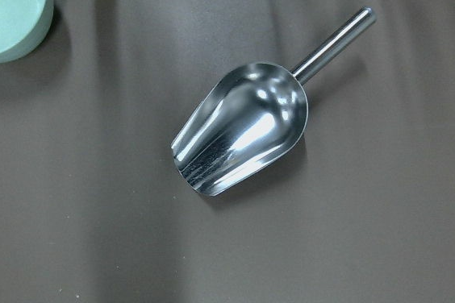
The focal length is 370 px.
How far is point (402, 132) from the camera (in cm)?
38.6
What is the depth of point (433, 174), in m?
0.380
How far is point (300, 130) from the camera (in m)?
0.350
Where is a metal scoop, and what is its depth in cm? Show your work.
Position in the image: (250, 120)
Endpoints: (257, 63), (302, 131)
Size in pixels = sqrt((302 - 257)**2 + (131 - 63)**2) = 82 px
True size ~ 7.9 cm
Depth = focal length * true size / size in pixels = 370 * 7.9 / 82 = 35.6 cm
